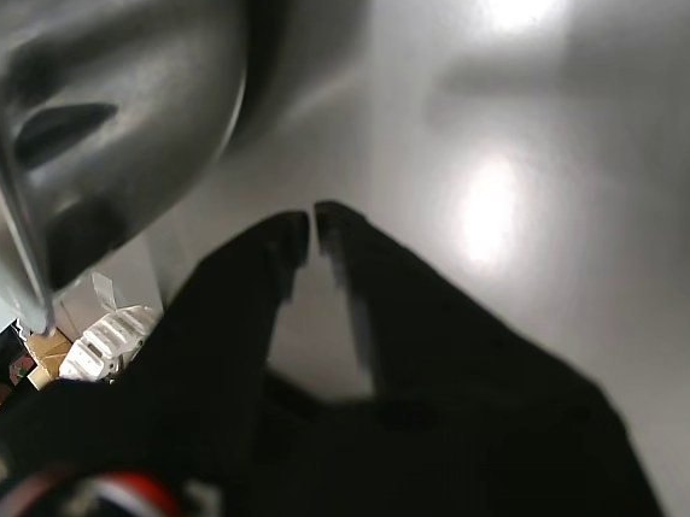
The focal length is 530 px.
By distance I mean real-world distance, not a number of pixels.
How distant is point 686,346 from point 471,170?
0.301ft

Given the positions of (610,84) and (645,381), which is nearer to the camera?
(610,84)

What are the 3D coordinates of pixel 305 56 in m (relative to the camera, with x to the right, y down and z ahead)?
(-0.013, -0.066, 0.159)

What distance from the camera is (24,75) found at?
8.4 cm

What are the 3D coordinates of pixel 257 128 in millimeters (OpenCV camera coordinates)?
(-33, -49, 190)

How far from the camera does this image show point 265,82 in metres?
0.175

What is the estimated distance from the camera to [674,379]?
0.143m

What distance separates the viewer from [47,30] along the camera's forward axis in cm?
8.5

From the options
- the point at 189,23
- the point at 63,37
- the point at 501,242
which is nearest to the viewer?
the point at 63,37

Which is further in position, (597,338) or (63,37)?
(597,338)

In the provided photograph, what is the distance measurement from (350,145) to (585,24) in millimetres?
90

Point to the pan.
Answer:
[101, 113]

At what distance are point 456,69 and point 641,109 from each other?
0.052 m

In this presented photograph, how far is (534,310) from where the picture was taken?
16.5 centimetres

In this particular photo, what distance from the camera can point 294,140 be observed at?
0.184 meters

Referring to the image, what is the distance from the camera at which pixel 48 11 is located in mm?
83

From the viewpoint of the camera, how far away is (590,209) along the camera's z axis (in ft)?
0.437

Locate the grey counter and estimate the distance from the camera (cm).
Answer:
[596,210], 13.2 cm

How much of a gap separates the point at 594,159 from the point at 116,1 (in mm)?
127
